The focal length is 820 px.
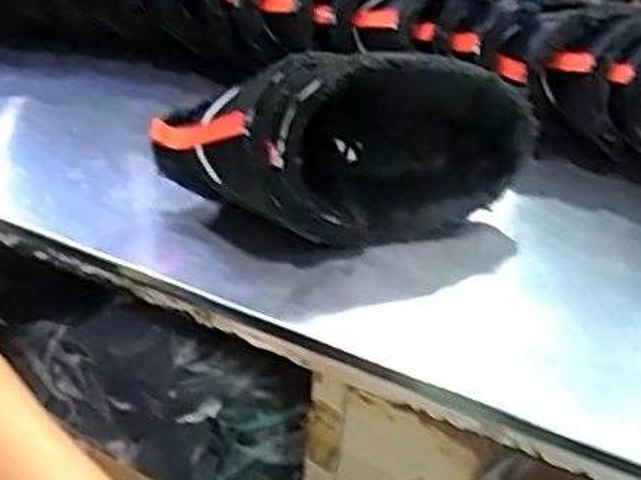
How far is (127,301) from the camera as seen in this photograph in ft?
3.170

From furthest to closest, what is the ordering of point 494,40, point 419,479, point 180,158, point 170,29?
1. point 170,29
2. point 494,40
3. point 180,158
4. point 419,479

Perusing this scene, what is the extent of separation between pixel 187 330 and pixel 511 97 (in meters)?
0.493

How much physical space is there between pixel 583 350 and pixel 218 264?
25.9 centimetres

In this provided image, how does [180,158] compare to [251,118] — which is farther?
[180,158]

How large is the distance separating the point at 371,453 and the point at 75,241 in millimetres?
262

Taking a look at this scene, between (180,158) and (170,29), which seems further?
(170,29)

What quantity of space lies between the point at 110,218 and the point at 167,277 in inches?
3.71

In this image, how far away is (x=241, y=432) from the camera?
0.922 metres

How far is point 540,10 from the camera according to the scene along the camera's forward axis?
0.763 metres

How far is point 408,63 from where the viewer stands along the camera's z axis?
0.592 m

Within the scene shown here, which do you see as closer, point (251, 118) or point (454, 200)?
point (251, 118)

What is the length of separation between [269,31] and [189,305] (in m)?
0.362

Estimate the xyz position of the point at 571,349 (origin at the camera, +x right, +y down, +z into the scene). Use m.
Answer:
(0.168, 0.073, 0.543)

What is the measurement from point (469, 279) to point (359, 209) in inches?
3.76

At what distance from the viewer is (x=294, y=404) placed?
36.63 inches

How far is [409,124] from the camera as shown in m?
0.649

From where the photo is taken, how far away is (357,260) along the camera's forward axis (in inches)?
23.56

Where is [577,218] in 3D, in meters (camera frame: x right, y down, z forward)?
(0.214, -0.018, 0.674)

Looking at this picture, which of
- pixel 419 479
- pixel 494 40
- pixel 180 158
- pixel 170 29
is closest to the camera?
pixel 419 479

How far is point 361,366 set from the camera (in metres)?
0.520

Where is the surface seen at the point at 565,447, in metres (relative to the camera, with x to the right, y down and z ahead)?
(0.145, 0.123, 0.481)

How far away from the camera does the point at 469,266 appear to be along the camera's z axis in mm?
605
